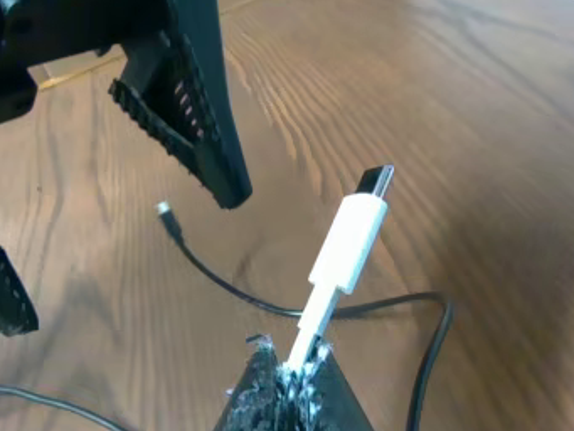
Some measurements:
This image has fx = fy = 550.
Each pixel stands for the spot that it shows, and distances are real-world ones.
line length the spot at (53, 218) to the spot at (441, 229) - 384mm.
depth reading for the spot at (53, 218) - 551mm.
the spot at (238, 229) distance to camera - 452mm.
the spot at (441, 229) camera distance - 387mm.
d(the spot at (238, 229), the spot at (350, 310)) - 135mm.
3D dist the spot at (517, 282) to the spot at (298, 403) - 293mm.
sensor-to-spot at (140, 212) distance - 510mm.
